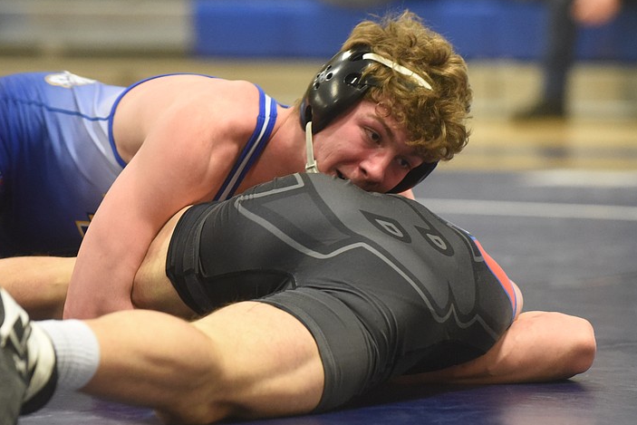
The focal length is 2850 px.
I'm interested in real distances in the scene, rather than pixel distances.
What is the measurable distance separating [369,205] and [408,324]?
0.34 metres

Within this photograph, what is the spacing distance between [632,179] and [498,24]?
185 inches

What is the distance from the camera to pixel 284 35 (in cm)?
1584

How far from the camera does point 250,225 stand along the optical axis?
4.38 metres

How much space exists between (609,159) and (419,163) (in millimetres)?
6837

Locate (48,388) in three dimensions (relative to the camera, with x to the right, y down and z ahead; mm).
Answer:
(-325, 211, 3426)

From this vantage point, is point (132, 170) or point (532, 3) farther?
point (532, 3)

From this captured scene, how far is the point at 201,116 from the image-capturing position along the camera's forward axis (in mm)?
4582

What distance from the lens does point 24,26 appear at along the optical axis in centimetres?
1722

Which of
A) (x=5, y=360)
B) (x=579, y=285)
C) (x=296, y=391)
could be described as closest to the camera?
(x=5, y=360)

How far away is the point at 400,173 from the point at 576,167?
20.7 ft

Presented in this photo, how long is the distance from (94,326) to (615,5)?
10.8 m

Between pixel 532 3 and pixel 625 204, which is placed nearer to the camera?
pixel 625 204

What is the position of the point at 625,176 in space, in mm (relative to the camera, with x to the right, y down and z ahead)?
(1145, -135, 10625)

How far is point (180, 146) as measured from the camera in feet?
14.8

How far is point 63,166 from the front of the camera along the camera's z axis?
5304 mm

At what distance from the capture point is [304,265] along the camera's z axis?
4.34 metres

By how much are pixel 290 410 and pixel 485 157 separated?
774 centimetres

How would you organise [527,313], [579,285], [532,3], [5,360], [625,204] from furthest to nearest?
1. [532,3]
2. [625,204]
3. [579,285]
4. [527,313]
5. [5,360]

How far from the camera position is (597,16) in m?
13.9

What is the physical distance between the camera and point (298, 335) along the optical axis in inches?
158

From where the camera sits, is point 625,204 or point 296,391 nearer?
point 296,391

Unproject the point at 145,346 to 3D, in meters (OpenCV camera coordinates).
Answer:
(-0.22, 0.17, 3.57)
